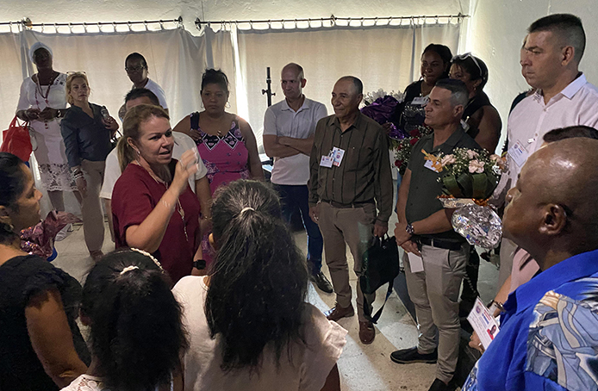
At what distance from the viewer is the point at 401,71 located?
5466 millimetres

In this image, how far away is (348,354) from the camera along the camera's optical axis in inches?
103

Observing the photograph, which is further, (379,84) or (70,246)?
(379,84)

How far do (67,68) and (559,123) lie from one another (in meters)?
5.29

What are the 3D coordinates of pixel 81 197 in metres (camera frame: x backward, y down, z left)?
(-4.18, 0.02, 2.27)

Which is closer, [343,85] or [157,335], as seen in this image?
[157,335]

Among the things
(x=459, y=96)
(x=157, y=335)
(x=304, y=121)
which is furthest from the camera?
(x=304, y=121)

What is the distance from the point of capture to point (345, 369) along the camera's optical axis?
2480 millimetres

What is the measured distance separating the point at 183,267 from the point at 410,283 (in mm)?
1334

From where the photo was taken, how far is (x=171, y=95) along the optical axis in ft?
17.2

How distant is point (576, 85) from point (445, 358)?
1478 millimetres

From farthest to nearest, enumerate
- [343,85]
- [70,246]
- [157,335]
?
1. [70,246]
2. [343,85]
3. [157,335]

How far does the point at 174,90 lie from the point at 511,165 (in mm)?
4423

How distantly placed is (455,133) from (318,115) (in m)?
1.39

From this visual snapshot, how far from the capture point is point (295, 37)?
5220 mm

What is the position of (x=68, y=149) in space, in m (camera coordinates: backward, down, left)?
(-3.56, -0.41, 2.05)

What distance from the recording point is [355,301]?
3207 millimetres

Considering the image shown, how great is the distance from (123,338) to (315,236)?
8.50 feet

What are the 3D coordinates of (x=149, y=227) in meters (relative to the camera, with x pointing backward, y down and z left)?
(-1.52, 0.12, 0.57)

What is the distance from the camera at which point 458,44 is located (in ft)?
17.7

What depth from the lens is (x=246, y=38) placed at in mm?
5176

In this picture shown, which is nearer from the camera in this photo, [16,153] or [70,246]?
[16,153]

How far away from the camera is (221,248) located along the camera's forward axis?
1.04 m
